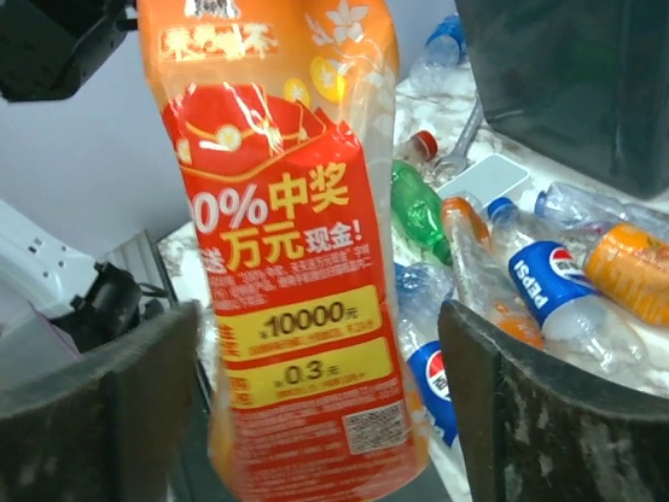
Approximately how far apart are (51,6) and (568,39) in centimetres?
41.4

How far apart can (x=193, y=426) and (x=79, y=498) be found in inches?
18.62

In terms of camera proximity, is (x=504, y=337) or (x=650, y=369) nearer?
(x=504, y=337)

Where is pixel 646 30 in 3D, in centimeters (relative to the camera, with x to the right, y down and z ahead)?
(24.5, -17.3, 36.4)

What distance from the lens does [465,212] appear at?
18.58 inches

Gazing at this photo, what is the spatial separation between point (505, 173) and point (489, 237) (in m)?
0.109

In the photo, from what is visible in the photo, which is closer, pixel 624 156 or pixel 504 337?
pixel 504 337

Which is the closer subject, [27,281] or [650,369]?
[650,369]

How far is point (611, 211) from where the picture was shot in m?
0.432

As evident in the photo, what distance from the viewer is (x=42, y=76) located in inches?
10.51

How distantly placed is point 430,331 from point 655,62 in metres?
0.292

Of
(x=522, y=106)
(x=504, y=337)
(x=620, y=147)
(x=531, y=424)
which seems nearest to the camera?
(x=531, y=424)

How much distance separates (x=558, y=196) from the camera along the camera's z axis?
47.7 centimetres

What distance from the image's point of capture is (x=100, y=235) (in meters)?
0.798

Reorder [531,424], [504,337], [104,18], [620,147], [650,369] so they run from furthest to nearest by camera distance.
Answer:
[620,147] > [650,369] > [104,18] > [504,337] > [531,424]

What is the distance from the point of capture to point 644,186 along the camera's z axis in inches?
18.83

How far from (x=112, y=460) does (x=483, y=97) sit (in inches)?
24.65

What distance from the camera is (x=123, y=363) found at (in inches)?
3.78

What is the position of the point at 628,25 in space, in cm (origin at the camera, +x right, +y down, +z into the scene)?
(23.6, -18.1, 37.2)

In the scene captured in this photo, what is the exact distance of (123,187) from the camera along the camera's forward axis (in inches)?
30.34

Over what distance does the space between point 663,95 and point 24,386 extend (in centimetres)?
48.6

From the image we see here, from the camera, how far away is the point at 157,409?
0.110 m

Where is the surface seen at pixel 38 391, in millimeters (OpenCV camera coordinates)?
(-52, 25, 83)
